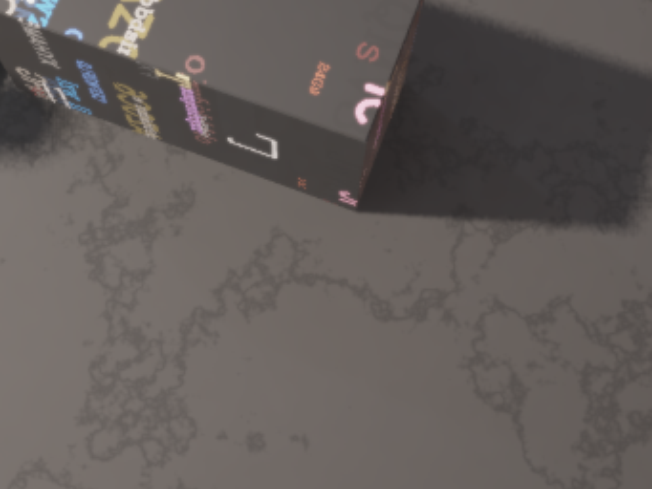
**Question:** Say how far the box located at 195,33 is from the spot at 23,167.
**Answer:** about 12.8 cm

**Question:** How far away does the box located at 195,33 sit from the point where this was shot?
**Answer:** about 42.7 cm

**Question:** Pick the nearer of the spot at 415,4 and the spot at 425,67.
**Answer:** the spot at 415,4

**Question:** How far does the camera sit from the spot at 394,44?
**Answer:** about 42.8 cm

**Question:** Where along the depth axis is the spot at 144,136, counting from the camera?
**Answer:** about 51.6 cm

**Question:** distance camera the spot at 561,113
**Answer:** about 52.3 cm

